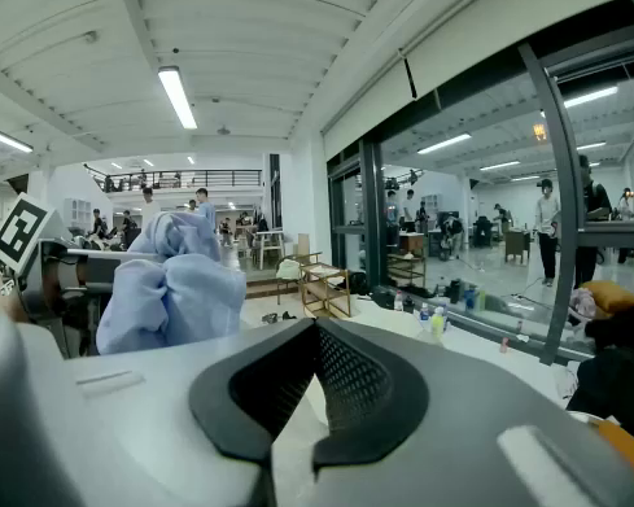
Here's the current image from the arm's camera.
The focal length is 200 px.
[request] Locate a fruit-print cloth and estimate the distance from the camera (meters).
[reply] no fruit-print cloth in this image
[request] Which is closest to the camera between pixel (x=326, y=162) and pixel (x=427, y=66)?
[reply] pixel (x=427, y=66)
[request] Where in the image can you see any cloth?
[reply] (x=170, y=284)
